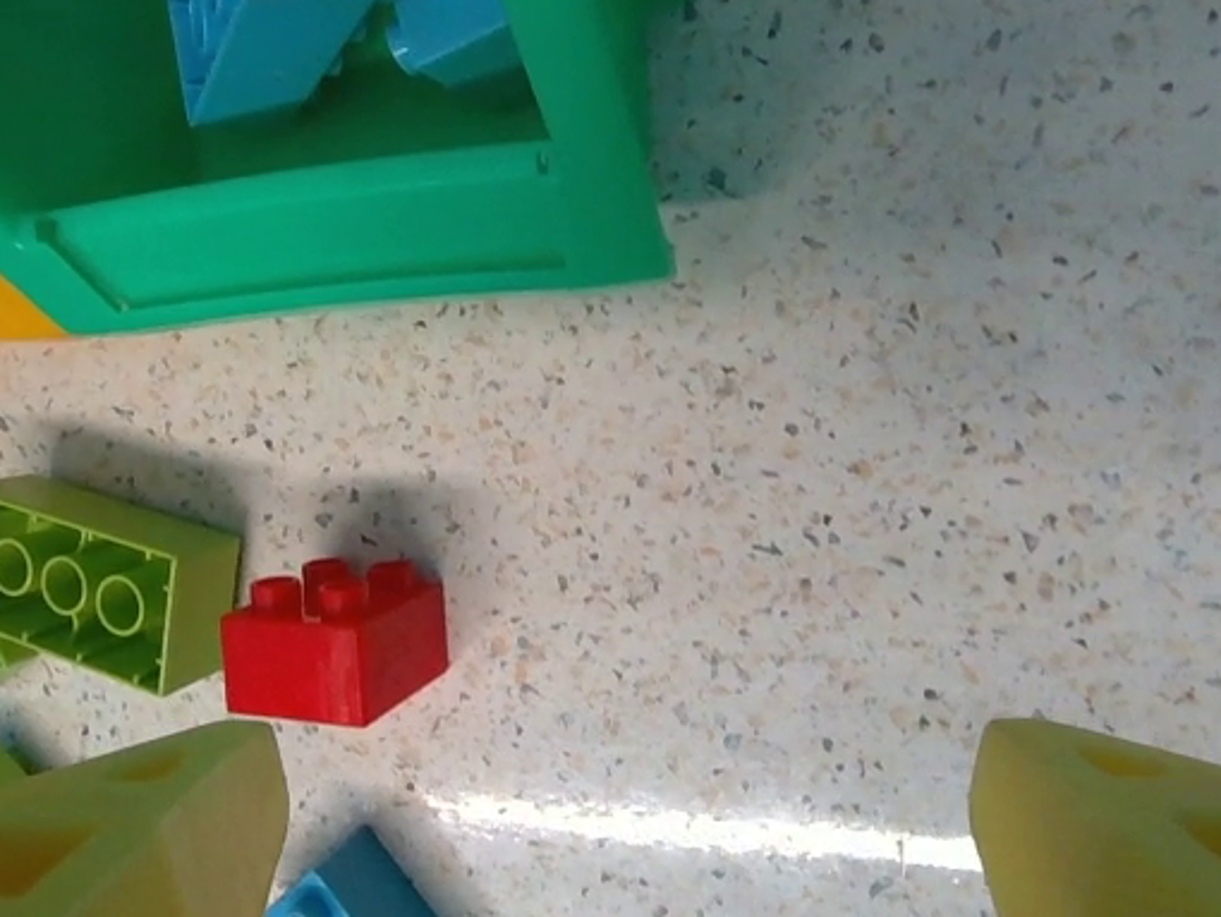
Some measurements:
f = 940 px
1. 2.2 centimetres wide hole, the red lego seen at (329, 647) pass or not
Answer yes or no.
no
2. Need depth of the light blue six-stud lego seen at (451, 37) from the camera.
roughly 149 millimetres
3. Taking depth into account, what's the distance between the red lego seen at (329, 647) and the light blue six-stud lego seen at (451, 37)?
roughly 108 millimetres
